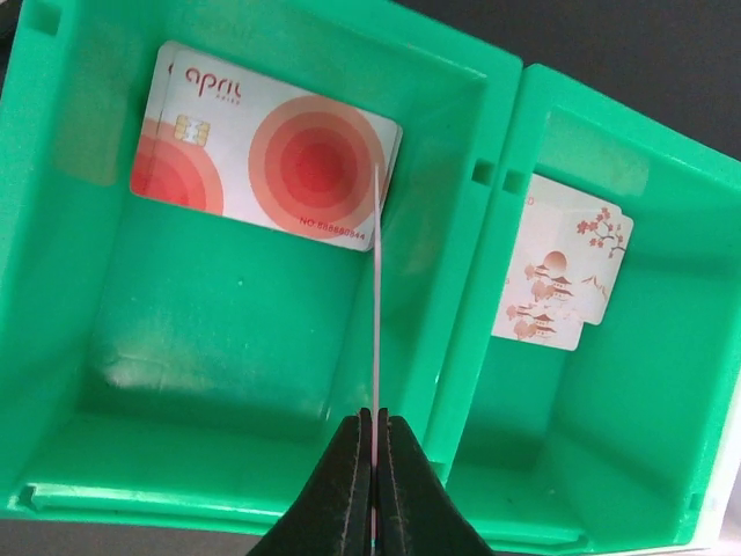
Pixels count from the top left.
Query: Need the card at pixel <243, 145>'s length. Measure in m. No need to be exact.
Result: 0.09 meters
Query: I want to know how far the card at pixel <243, 145> is from the camera. Measure in m. No need to be exact.
Result: 0.16 meters
Query: how wide is the card at pixel <243, 145>, more than 0.1 meters?
Result: No
